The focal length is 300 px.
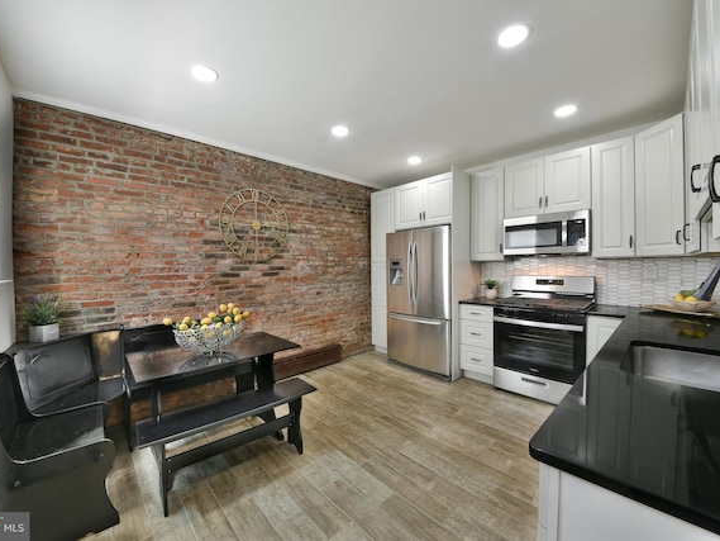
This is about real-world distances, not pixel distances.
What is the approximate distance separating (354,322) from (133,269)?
107 inches

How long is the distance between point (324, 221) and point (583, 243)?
2789 millimetres

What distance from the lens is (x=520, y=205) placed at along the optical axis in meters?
3.28

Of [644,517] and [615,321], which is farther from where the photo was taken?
[615,321]

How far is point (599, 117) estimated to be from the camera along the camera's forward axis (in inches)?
105

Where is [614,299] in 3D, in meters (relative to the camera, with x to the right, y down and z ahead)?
(2.47, 0.28, 3.04)

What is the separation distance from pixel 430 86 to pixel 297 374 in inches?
126

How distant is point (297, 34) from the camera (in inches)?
64.9

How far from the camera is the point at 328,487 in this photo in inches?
71.6

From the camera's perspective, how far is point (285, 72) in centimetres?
196

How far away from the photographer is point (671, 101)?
8.06ft

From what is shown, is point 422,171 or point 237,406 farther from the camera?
point 422,171

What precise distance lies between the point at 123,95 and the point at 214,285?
5.50 ft

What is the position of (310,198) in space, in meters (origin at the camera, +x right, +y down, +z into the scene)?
(-0.64, -0.92, 3.78)

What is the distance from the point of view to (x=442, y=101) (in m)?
2.38

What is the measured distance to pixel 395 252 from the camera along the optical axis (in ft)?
12.9

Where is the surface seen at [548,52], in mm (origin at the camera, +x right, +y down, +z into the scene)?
(1119, -1302, 1845)

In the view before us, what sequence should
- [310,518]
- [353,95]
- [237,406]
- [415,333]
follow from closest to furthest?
[310,518]
[237,406]
[353,95]
[415,333]

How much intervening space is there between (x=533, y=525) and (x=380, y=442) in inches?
39.8

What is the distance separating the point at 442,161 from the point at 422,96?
153cm

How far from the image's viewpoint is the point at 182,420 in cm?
174

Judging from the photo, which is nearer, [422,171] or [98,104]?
[98,104]

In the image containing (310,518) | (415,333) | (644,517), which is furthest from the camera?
(415,333)
